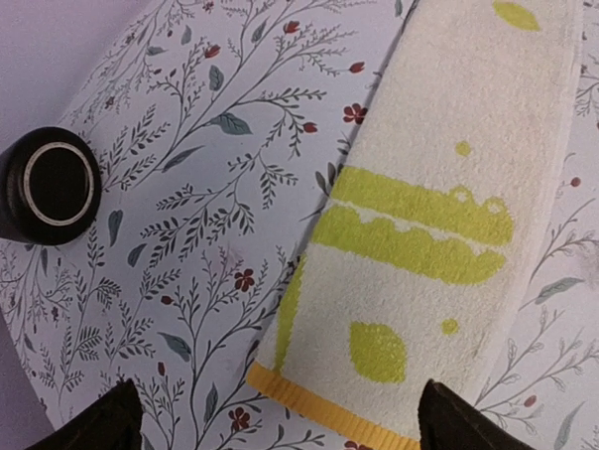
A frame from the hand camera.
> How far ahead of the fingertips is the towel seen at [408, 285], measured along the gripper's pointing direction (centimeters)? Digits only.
8.3
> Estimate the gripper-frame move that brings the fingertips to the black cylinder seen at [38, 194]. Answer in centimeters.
18.3 to the left, then 2.4 up, then 14.0 forward
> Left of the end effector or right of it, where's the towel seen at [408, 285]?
right
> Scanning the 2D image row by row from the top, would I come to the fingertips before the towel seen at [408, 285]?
no
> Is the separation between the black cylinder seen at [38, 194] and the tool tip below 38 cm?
yes
